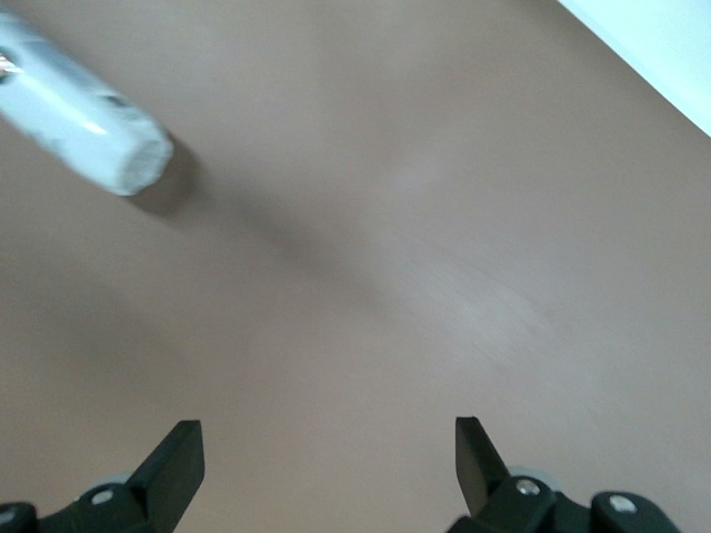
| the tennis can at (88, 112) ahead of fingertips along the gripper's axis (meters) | 0.164 |
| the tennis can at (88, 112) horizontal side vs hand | left |
